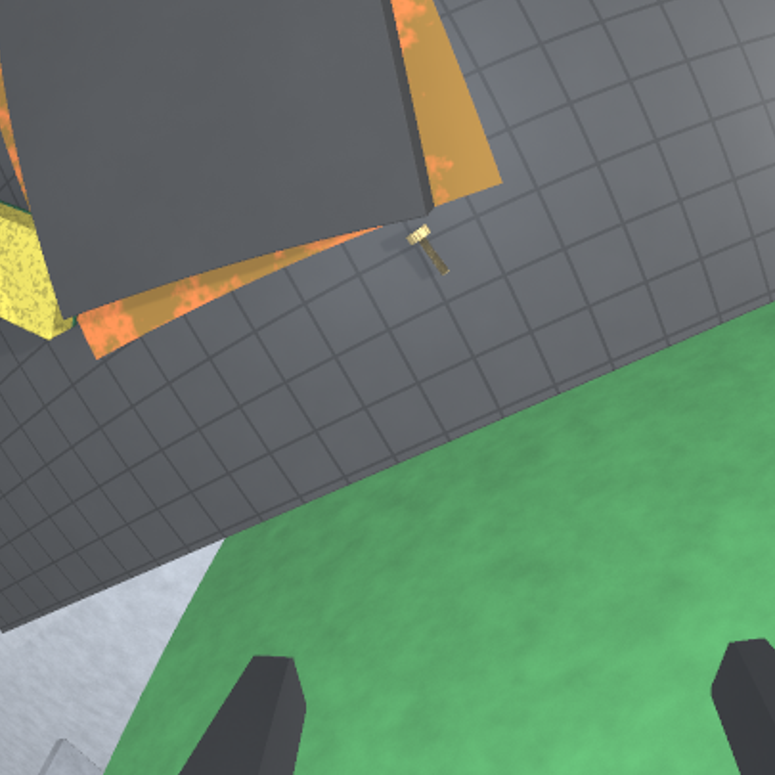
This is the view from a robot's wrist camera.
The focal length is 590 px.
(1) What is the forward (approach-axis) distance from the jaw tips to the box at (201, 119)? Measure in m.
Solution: 0.234m.
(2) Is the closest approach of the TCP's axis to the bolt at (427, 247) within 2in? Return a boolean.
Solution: True
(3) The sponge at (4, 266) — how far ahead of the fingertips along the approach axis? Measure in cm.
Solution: 27.5cm.
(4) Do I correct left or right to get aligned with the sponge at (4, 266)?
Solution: Left.
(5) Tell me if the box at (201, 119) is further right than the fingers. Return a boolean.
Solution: False
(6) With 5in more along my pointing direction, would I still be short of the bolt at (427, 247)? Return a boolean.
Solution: True
